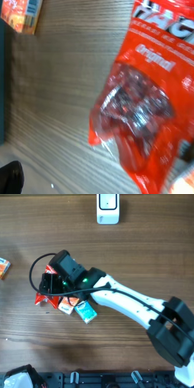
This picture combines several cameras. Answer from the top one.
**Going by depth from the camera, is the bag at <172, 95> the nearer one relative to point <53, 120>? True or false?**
true

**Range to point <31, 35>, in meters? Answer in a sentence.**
Seen from the camera, point <31, 35> lies at a depth of 0.290 m.

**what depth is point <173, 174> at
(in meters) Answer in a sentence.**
The camera depth at point <173, 174> is 0.174 m.

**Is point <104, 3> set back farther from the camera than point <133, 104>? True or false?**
true

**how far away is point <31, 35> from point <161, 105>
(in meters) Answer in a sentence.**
Going straight from point <161, 105> to point <31, 35> covers 0.232 m.

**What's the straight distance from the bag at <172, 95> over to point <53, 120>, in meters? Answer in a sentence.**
The distance of the bag at <172, 95> from point <53, 120> is about 0.195 m.

